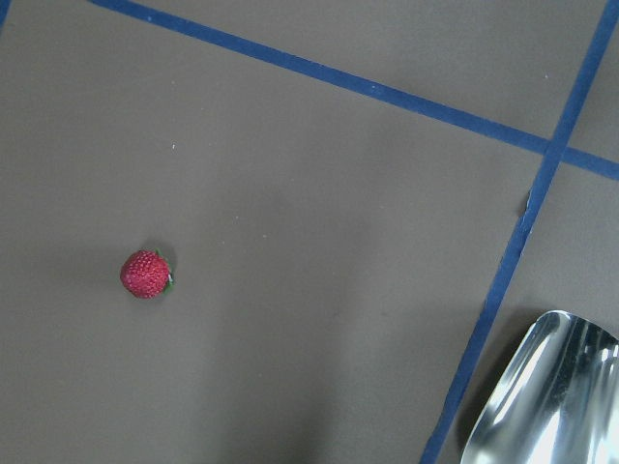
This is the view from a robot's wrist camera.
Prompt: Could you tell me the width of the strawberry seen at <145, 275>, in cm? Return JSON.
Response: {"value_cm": 3.1}

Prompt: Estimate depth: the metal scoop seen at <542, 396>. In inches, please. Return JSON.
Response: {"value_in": 10.9}

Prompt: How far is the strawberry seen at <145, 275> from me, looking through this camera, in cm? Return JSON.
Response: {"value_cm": 29.4}

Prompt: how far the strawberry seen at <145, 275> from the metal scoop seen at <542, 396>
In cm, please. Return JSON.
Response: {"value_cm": 26.3}

